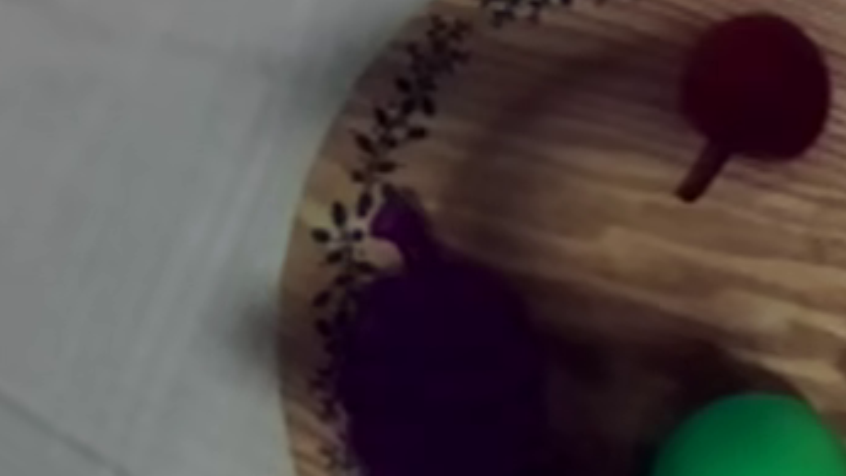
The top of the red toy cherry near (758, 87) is 4.2 cm above the table.
